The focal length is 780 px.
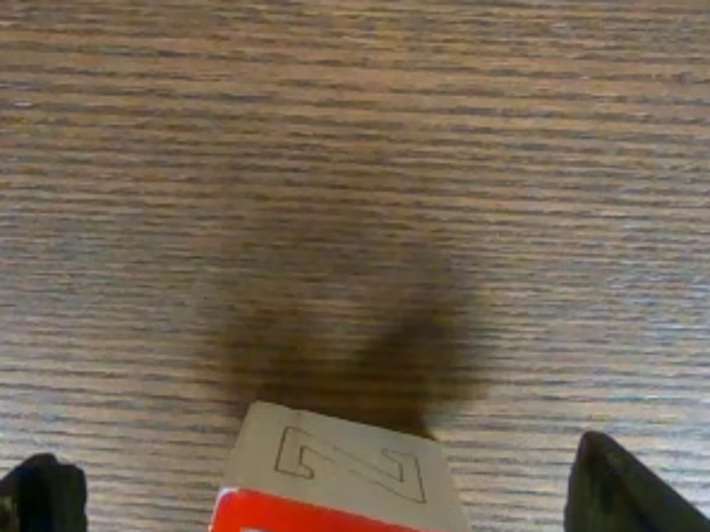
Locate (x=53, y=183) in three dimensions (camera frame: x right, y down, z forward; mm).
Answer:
(-45, -12, 113)

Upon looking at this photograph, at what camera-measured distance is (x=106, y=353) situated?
11.7 cm

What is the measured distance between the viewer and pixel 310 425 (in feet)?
0.370

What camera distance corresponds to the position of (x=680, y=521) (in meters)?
0.081

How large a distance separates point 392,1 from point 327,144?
23 mm

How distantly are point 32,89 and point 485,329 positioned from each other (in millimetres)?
76

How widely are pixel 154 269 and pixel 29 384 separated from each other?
27 mm

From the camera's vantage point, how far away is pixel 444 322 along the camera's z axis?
0.116 metres

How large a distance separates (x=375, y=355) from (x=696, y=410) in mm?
47

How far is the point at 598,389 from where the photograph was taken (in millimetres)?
118

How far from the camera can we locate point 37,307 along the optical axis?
11.6 cm

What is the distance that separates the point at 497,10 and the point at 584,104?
1.8cm

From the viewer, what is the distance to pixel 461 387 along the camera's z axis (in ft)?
0.386

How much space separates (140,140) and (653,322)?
0.080m

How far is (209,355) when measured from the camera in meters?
0.117

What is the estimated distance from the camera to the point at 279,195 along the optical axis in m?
0.114

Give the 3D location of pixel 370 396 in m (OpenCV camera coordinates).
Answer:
(0.002, 0.019, 0.118)

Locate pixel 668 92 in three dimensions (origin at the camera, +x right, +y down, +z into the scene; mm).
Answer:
(44, -25, 112)
